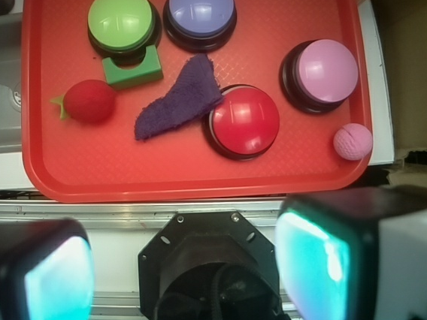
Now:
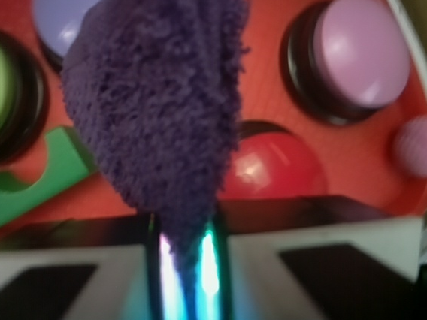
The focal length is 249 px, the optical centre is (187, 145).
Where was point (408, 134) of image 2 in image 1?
[342, 128]
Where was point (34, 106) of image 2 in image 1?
[147, 43]
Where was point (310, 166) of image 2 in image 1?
[271, 118]
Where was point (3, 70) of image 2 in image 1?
[143, 21]
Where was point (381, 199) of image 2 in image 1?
[318, 168]
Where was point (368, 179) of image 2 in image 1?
[312, 152]
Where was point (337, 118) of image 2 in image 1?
[299, 104]
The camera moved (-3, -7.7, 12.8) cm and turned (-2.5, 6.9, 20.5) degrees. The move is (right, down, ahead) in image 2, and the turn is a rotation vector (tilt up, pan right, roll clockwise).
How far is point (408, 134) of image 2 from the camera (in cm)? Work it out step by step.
In image 1: (342, 128)
Lens distortion: too large to triangulate
Depth by eye ≈ 15.7 cm
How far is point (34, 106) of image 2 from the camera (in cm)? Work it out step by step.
In image 1: (147, 43)
Lens distortion: too large to triangulate
Depth by eye ≈ 13.6 cm
